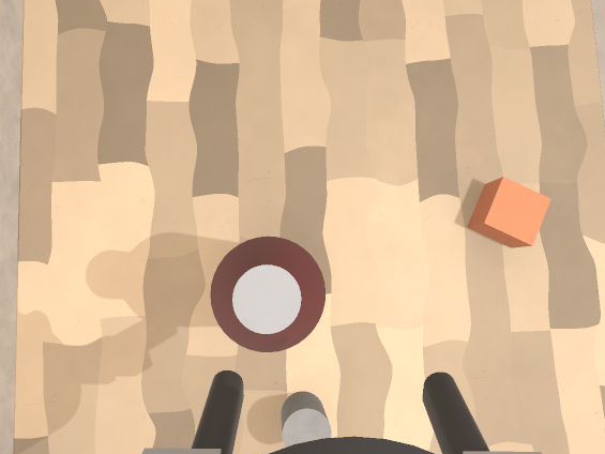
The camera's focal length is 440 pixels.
The range from the camera to the block @ (509, 213) is 0.346 metres.
Between point (70, 344) and the bottle @ (268, 294), the one that lies farther from the camera is point (70, 344).
From the look of it, the cylinder @ (303, 419) is 0.306 metres from the camera.
The distance of the bottle @ (268, 294) from the block @ (509, 213) is about 0.240 metres.
With point (293, 331) set to zero depth, point (486, 93) sits at 0.165 metres.
From the lens, point (298, 67) is about 0.381 metres away.
Point (240, 373) and the cylinder @ (303, 419) are 0.070 metres apart.
